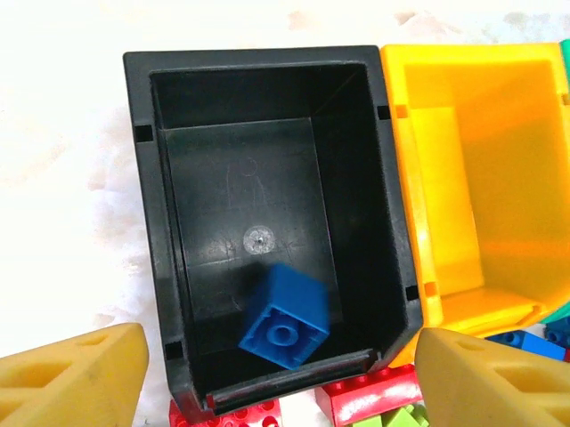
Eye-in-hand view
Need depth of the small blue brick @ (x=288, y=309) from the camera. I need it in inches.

roughly 6.6 in

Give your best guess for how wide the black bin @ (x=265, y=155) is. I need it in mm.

roughly 117 mm

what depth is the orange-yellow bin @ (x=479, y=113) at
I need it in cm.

roughly 25.2 cm

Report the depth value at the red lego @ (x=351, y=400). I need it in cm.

roughly 20.9 cm

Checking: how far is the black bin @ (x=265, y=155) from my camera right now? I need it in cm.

roughly 23.3 cm

